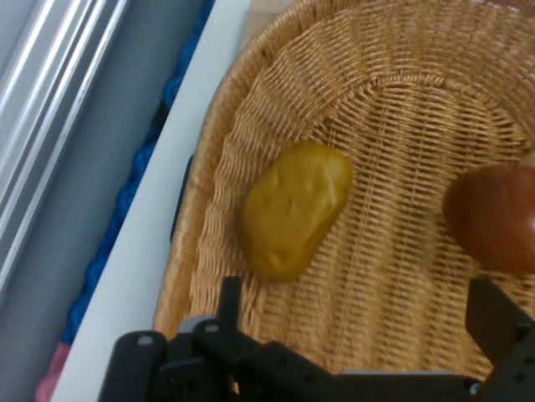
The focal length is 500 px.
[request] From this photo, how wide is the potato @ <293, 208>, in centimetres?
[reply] The width across the potato @ <293, 208> works out to 5.5 centimetres.
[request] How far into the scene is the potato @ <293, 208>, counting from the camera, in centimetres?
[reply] From the lens, the potato @ <293, 208> is about 30.5 centimetres away.
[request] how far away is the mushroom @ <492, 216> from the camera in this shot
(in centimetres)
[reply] In camera coordinates, the mushroom @ <492, 216> has a depth of 28.3 centimetres.
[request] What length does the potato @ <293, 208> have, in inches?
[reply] The length of the potato @ <293, 208> is about 3.6 inches.
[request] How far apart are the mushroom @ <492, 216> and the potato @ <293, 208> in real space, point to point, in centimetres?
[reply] The mushroom @ <492, 216> and the potato @ <293, 208> are 11.1 centimetres apart.
